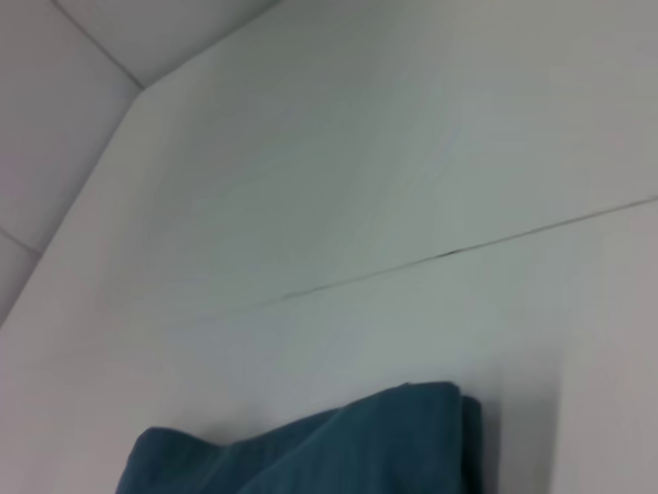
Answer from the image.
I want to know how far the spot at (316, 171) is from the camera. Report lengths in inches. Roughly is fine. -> 23
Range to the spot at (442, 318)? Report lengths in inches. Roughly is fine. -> 15
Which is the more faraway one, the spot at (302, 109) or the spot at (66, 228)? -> spot at (66, 228)
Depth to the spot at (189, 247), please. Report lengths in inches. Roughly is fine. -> 26
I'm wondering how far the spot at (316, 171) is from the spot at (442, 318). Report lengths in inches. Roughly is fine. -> 10
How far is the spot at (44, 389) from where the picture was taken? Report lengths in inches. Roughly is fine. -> 26
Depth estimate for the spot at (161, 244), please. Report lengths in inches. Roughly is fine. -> 28
